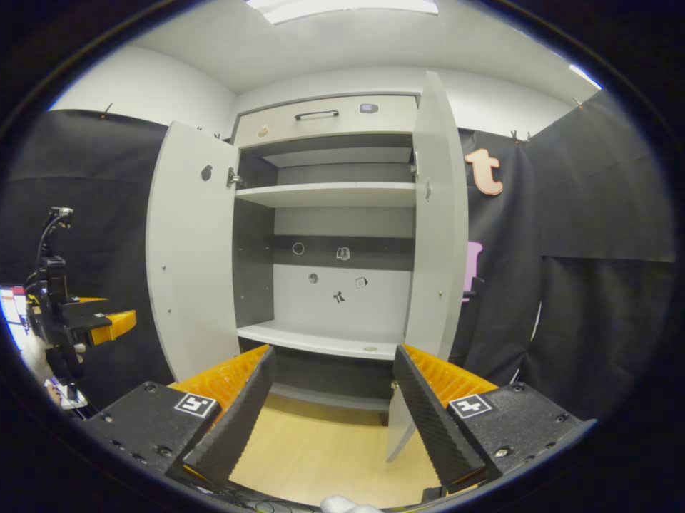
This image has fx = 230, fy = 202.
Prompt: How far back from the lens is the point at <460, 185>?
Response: 156 mm, roughly.

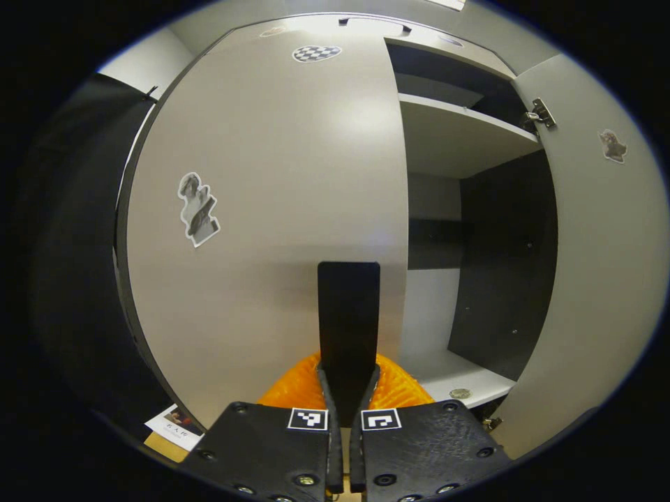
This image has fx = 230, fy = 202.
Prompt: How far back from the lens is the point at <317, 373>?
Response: 106 mm, roughly.

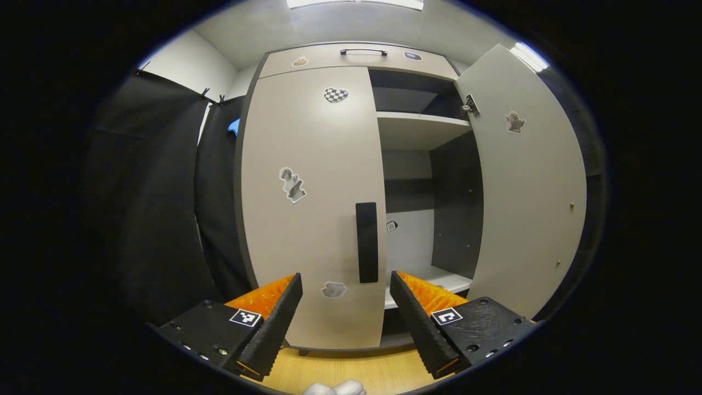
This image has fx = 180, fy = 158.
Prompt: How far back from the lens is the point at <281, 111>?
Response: 266 mm, roughly.

